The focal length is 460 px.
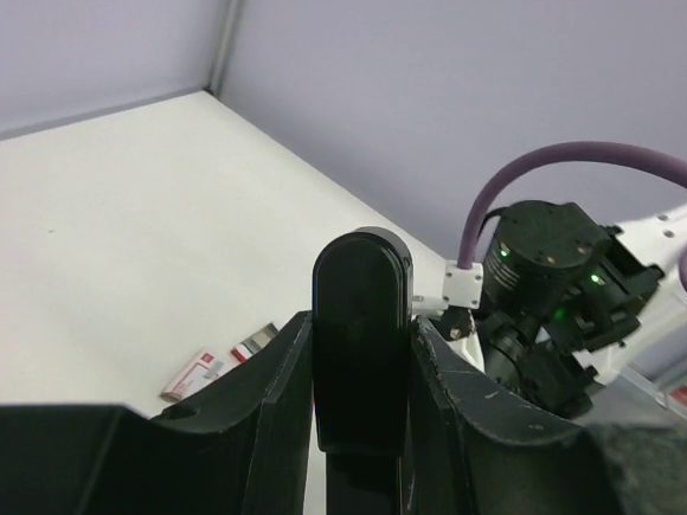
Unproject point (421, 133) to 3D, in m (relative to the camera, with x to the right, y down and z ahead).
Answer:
(0.134, -0.213, 0.795)

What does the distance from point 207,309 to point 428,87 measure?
0.498 m

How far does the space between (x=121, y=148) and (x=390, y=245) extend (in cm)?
68.0

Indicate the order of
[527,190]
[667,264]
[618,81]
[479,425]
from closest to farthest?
[479,425] < [667,264] < [618,81] < [527,190]

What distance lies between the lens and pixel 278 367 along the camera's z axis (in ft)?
0.324

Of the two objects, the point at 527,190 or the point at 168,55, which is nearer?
the point at 527,190

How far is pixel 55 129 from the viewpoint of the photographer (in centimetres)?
66.1

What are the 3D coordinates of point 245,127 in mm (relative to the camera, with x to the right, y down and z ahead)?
(-180, -240, 863)

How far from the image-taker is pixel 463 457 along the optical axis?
62 mm

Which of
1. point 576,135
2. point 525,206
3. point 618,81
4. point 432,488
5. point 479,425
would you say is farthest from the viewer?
point 576,135

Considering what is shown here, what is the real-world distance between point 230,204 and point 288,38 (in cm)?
34.6

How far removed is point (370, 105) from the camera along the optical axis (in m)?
0.816

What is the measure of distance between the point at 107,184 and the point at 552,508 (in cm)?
68.6

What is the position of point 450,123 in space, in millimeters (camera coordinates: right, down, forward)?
(178, -222, 766)

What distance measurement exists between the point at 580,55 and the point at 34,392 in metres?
0.766

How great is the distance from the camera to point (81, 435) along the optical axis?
3.4 centimetres

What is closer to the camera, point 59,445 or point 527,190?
point 59,445

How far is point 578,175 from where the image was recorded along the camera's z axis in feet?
2.338

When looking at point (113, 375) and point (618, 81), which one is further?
point (618, 81)

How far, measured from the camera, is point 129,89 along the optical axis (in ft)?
2.573

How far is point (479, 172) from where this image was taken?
778 millimetres

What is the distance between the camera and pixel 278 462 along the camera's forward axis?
88 mm

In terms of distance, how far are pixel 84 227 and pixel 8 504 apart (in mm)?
605
